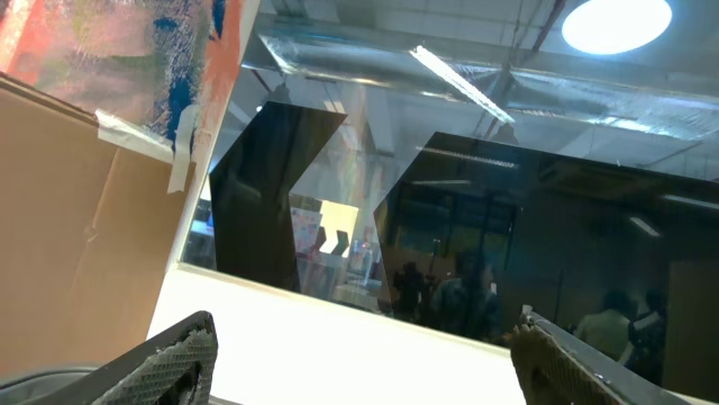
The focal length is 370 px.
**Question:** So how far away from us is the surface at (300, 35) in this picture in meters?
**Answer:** roughly 0.910 metres

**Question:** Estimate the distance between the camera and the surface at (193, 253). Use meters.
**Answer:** roughly 0.852 metres

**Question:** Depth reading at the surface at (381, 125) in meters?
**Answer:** roughly 0.845 metres

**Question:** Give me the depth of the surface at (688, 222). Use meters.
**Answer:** roughly 0.746 metres

